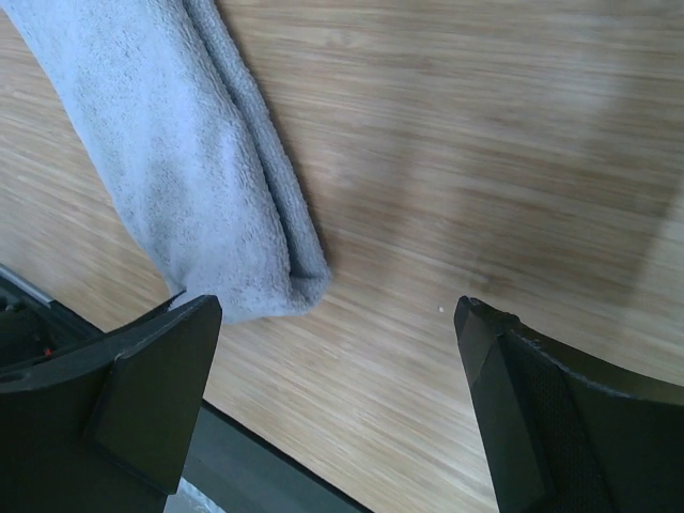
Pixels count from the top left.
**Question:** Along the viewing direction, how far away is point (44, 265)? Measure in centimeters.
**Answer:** Maybe 37.4 cm.

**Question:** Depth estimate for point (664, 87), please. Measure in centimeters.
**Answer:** 10.5 cm.

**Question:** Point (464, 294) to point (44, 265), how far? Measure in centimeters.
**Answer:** Around 38.3 cm, point to point.

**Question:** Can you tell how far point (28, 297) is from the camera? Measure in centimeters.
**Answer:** Looks like 41.2 cm.

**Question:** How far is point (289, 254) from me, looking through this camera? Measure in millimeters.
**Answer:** 180 mm.

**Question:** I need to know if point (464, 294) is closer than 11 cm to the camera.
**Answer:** No

